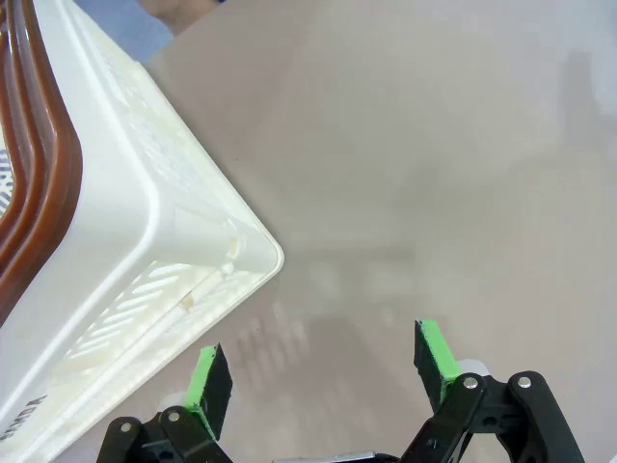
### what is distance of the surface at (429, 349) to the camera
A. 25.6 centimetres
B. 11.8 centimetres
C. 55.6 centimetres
B

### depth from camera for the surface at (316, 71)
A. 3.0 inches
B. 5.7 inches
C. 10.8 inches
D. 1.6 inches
C

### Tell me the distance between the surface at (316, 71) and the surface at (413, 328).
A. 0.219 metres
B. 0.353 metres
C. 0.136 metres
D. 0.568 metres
A

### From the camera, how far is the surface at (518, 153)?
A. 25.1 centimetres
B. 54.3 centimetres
A

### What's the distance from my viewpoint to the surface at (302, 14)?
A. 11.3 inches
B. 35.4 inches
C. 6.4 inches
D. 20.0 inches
A

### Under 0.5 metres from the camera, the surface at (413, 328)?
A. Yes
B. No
A

